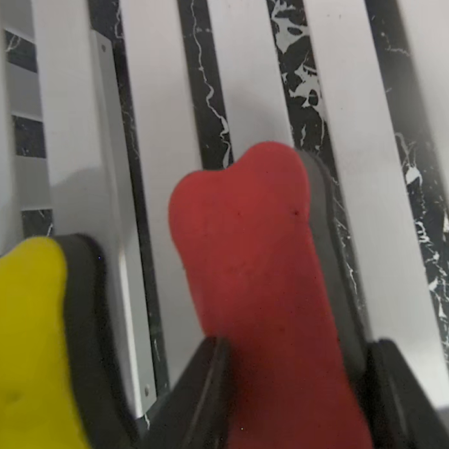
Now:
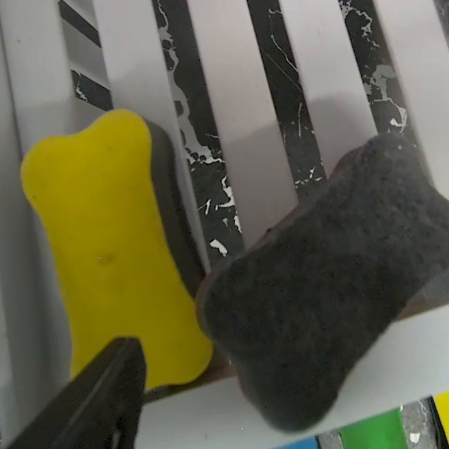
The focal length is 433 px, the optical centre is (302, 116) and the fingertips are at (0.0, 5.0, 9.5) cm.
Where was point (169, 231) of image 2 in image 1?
[77, 371]
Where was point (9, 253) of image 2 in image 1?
out of view
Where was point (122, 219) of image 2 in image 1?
[31, 356]
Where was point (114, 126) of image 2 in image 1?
[32, 256]
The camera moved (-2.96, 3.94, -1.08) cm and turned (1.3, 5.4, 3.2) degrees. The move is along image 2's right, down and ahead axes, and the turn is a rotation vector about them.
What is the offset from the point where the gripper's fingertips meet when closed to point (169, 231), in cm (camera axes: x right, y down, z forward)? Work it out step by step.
Same point in image 1: (77, 371)
Lens distortion: small
With the camera's turn undone = (77, 371) rotated by (-1.3, -5.4, -3.2) degrees = (35, 413)
Shift in y = 413 - 231 = 182 px
Pixels from centre = 413 - 116 = 297 px
Depth = (focal length * move down - pixels from centre * move ahead) / shift = (433 * 3.94 - 297 * (-1.08)) / 182 = (1706.02 - (-320.76)) / 182 = 2026.78 / 182 = 11.1 cm
Right of the camera: about -3.4 cm
Down from the camera: about 2.8 cm
Offset = (right, down, depth) - fingertips = (-3.4, 2.8, 11.1) - (0.0, 5.0, 9.5) = (-3.4, -2.2, 1.6) cm
Between the fingers? no
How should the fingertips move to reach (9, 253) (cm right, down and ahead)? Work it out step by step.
Same point in image 1: out of view, so can't triangulate
Depth by eye: about 12.1 cm
Right of the camera: about -8.2 cm
Down from the camera: about 3.6 cm
Offset = (right, down, depth) - fingertips = (-8.2, 3.6, 12.1) - (0.0, 5.0, 9.5) = (-8.2, -1.4, 2.6) cm
Between the fingers? no
